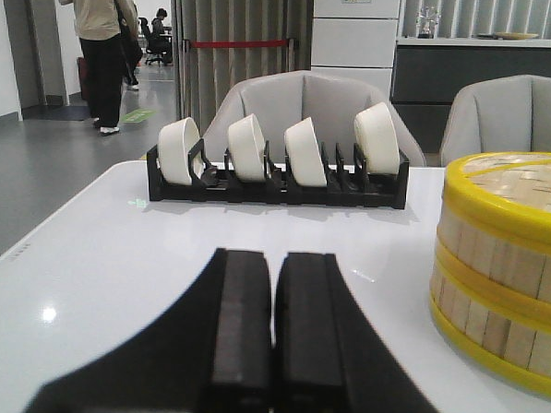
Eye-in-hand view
1. Taking pixel (13,359) as the reference, how far behind it is pixel (269,113) in depth (centimetres)?
about 66.0 cm
2. What's the camera's distance to pixel (436,303) (centimetres)?
about 44.0 cm
3. Distance from pixel (13,359) to pixel (3,268) (centimetres)?
about 17.4 cm
4. Which one is deeper in the image, pixel (230,133) or pixel (3,268)?
pixel (230,133)
5. Pixel (482,379) — depth (centimetres)?
about 37.4 cm
